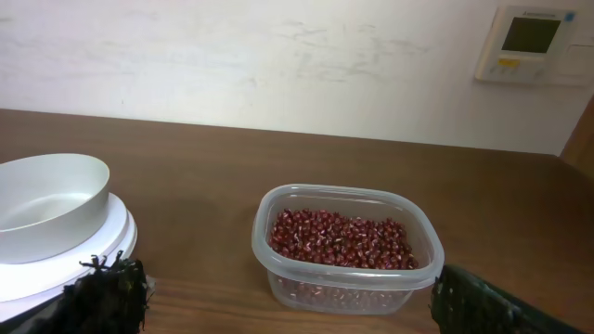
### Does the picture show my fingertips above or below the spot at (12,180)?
Below

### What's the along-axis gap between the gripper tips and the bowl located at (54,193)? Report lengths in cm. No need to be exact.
20 centimeters

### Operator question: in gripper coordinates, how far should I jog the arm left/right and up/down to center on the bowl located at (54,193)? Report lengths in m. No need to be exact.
Left: 0.26 meters, then down: 0.09 meters

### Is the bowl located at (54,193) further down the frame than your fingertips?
No

